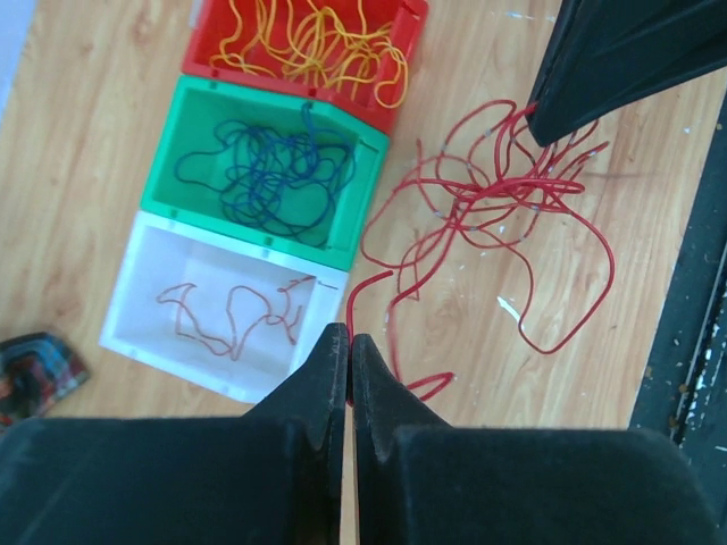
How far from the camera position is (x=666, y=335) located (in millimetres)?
394

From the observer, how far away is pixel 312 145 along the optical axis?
1.479 feet

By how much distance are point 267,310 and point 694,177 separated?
0.379 m

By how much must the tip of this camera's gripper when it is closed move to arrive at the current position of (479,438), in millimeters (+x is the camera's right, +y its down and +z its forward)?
(12, -8, -115)

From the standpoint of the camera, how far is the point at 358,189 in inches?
16.22

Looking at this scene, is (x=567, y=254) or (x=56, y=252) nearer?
(x=567, y=254)

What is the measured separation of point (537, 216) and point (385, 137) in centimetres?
14.5

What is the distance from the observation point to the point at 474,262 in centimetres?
42.7

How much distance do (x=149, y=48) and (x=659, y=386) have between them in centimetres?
58.1

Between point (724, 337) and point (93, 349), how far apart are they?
57.4 cm

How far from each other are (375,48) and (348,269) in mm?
193

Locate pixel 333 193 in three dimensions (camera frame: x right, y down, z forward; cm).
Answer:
(-2.8, -7.1, 44.5)

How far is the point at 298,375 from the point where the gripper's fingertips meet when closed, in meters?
0.048

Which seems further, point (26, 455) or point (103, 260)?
point (103, 260)

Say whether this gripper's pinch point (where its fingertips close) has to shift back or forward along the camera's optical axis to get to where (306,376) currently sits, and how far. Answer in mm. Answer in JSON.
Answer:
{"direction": "back", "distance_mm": 47}

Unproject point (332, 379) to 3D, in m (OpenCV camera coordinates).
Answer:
(-0.006, 0.022, 0.100)

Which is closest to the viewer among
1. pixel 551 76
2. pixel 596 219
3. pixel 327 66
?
pixel 551 76

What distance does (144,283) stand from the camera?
43.0 cm

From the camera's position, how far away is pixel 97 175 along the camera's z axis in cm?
51.5

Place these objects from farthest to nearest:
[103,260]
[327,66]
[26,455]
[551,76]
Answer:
[103,260]
[327,66]
[551,76]
[26,455]

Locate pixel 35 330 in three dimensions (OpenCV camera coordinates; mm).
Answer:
(-354, 63, 515)

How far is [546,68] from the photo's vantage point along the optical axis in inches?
7.02

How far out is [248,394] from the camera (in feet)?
1.248

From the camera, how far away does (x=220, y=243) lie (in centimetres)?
39.3

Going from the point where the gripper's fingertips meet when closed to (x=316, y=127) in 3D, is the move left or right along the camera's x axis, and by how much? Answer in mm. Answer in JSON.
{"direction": "left", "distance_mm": 36}

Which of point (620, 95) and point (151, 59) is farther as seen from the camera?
point (151, 59)

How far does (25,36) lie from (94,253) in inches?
10.79
